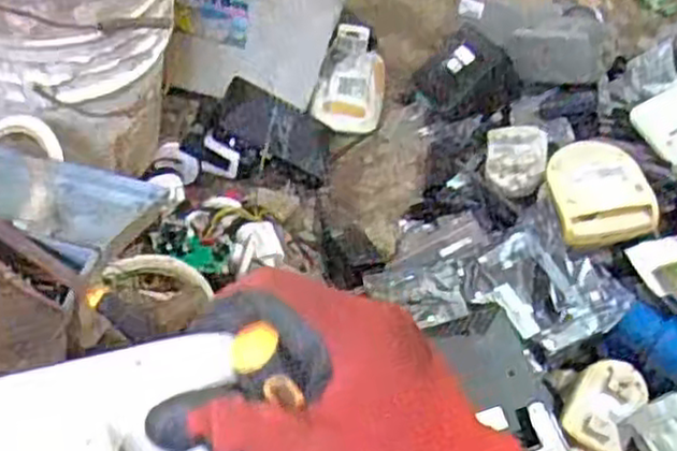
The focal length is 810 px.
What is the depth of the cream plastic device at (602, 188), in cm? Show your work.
Endpoints: (547, 194), (655, 194)
Actual size ≈ 14.1 cm
Apparent size = 655 - 547 = 108 px
Distance = focal length × actual size / apparent size = 810 × 14.1 / 108 = 105.8 cm
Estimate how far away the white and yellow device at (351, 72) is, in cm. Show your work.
Endpoints: (369, 28), (336, 132)
Actual size ≈ 18.3 cm
Apparent size = √((369 - 336)² + (132 - 28)²) = 109 px
Distance = focal length × actual size / apparent size = 810 × 18.3 / 109 = 136.0 cm
